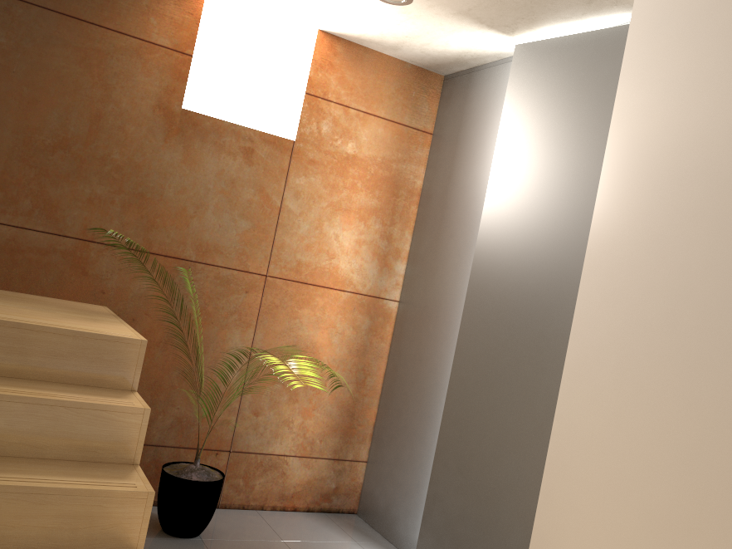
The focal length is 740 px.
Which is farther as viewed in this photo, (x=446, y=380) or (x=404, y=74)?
(x=404, y=74)

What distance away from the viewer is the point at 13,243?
324 centimetres

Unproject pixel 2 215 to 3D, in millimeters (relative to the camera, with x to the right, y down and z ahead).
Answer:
(-1596, -259, 3214)

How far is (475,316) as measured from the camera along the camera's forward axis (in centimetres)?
332

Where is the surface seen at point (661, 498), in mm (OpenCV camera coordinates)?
(875, 664, 2202)

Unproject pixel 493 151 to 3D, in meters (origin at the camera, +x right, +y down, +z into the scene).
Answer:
(0.63, -0.61, 3.63)

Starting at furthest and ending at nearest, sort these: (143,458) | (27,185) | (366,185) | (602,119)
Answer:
1. (366,185)
2. (143,458)
3. (27,185)
4. (602,119)

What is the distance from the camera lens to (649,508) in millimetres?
2232

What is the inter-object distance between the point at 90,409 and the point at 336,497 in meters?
2.12

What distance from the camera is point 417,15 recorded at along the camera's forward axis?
3.36 m

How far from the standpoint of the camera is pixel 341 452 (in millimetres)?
4077

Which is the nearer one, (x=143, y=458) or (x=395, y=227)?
(x=143, y=458)

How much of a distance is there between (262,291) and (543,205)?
1498mm

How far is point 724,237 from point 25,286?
2.81m

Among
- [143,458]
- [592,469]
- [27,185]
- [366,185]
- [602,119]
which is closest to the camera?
[592,469]

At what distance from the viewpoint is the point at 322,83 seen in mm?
3853

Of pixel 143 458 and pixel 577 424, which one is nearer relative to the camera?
pixel 577 424

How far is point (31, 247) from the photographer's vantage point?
129 inches

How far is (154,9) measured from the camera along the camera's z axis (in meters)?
3.44

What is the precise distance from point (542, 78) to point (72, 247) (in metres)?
2.25

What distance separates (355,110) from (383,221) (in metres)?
0.63

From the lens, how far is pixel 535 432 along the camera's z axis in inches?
117

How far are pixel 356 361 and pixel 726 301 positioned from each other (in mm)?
2270
